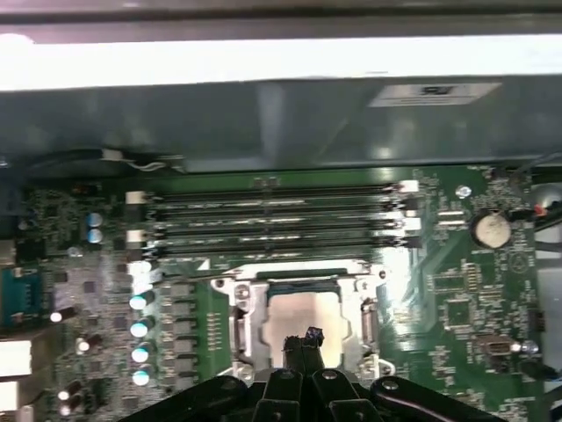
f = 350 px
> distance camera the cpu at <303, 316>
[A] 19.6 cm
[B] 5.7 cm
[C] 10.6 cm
[A]
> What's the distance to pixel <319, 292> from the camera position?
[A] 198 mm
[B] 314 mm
[A]
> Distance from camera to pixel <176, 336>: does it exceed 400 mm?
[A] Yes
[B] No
[B]
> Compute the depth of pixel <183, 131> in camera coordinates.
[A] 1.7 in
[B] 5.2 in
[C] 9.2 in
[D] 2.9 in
[B]
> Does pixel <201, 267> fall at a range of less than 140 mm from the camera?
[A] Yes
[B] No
[B]
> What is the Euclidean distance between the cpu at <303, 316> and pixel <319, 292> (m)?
0.016 m.
